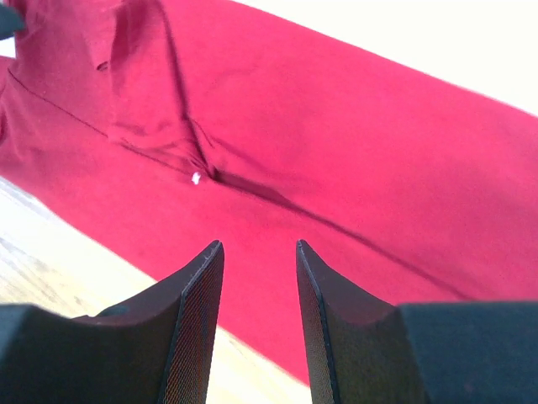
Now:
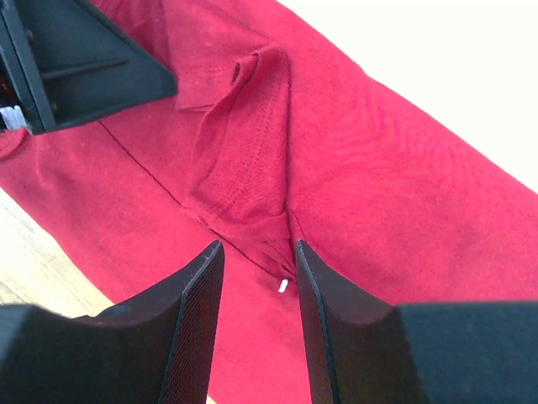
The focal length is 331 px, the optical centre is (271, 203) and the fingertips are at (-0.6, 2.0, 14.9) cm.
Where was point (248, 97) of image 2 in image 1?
[138, 40]
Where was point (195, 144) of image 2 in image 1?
[111, 89]
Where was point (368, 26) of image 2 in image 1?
out of view
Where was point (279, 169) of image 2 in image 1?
[173, 87]
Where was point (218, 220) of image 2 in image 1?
[135, 136]
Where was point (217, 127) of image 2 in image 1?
[124, 72]
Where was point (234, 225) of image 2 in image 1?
[148, 138]
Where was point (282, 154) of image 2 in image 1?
[172, 74]
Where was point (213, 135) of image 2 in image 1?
[123, 79]
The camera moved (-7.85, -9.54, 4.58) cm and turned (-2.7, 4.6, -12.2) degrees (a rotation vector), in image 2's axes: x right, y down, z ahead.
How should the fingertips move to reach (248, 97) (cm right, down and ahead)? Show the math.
Match in image 1: (138, 40)
Lens distortion: small
Corrected for the turn = (138, 40) rotated by (2.7, -4.6, 12.2) degrees = (144, -15)
Shift in y = -15 - 97 = -112 px
Pixels from centre = -15 - 203 = -218 px
Depth = (focal length * move down - pixels from centre * move ahead) / shift = (331 * (-9.54) - (-218) * 4.58) / (-112) = (-3157.74 - (-998.44)) / (-112) = -2159.3 / (-112) = 19.3 cm
Right of the camera = (x - centre x) * depth / focal length = (248 - 271) * 19.3 / 331 = -1.3 cm
Down from the camera = (y - centre y) * depth / focal length = (97 - 203) * 19.3 / 331 = -6.2 cm
Offset = (right, down, depth) - fingertips = (-1.3, -6.2, 19.3) - (-0.6, 2.0, 14.9) = (-0.7, -8.2, 4.4) cm
Between the fingers? no
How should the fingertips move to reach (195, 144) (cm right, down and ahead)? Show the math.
Match in image 1: (111, 89)
Lens distortion: small
Corrected for the turn = (111, 89) rotated by (2.7, -4.6, 12.2) degrees = (105, 30)
Shift in y = 30 - 144 = -114 px
Pixels from centre = 30 - 203 = -173 px
Depth = (focal length * move down - pixels from centre * move ahead) / shift = (331 * (-9.54) - (-173) * 4.58) / (-114) = (-3157.74 - (-792.34)) / (-114) = -2365.4 / (-114) = 20.7 cm
Right of the camera = (x - centre x) * depth / focal length = (195 - 271) * 20.7 / 331 = -4.8 cm
Down from the camera = (y - centre y) * depth / focal length = (144 - 203) * 20.7 / 331 = -3.7 cm
Offset = (right, down, depth) - fingertips = (-4.8, -3.7, 20.7) - (-0.6, 2.0, 14.9) = (-4.2, -5.7, 5.8) cm
Between the fingers? no
